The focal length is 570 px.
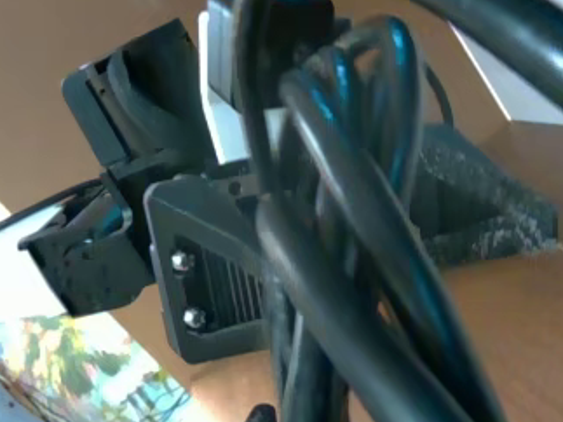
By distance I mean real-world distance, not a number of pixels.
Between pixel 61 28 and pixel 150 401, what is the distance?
241.9 cm

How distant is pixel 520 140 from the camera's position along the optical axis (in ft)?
3.308

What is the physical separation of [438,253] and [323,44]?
0.099 metres

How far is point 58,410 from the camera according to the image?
2.920 metres

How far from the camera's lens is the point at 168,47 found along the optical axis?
0.282 metres

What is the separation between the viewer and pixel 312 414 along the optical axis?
6.8 cm

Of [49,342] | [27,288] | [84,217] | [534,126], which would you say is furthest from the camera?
[49,342]

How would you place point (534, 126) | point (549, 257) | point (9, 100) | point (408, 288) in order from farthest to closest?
1. point (534, 126)
2. point (9, 100)
3. point (549, 257)
4. point (408, 288)

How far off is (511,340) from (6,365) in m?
2.812

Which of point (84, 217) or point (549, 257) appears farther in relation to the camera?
point (549, 257)

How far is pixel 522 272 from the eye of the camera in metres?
0.711

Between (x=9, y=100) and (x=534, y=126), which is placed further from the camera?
(x=534, y=126)

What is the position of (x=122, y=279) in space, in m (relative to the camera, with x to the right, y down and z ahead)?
(-0.088, 0.039, 0.316)

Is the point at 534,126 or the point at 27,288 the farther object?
the point at 534,126

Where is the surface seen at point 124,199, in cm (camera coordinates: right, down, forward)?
(-8.5, -0.6, 30.9)

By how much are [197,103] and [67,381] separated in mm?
2969

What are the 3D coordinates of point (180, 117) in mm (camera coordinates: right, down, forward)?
(-50, -47, 288)

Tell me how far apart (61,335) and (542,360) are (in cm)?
270.0

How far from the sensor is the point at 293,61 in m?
0.219

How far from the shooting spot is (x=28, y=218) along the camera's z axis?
0.358 metres

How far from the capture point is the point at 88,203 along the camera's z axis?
0.351 meters

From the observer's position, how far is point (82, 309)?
13.15 inches

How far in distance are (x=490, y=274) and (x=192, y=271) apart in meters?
0.641
